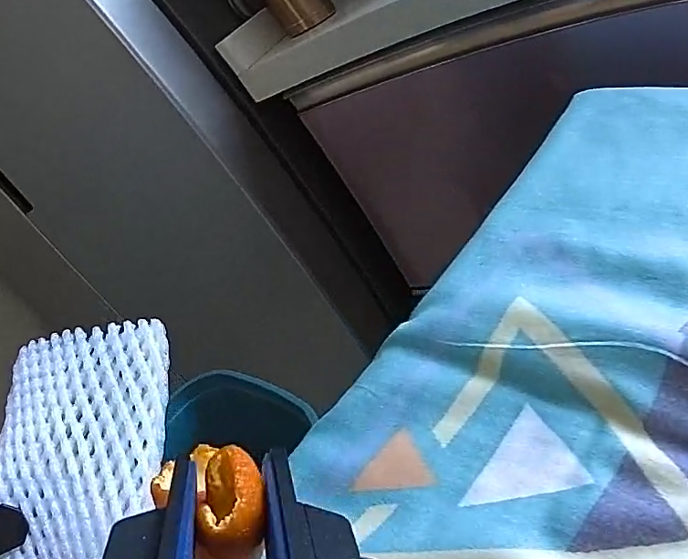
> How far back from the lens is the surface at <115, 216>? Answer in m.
0.774 meters
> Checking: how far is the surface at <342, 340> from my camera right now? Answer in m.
0.771 meters
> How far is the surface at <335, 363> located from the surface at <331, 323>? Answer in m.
0.096 meters
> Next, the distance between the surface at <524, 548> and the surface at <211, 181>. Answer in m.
0.562 meters
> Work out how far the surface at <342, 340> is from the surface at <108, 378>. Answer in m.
0.565 meters
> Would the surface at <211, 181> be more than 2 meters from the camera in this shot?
no
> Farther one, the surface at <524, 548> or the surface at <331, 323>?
the surface at <331, 323>
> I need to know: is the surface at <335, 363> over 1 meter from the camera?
no
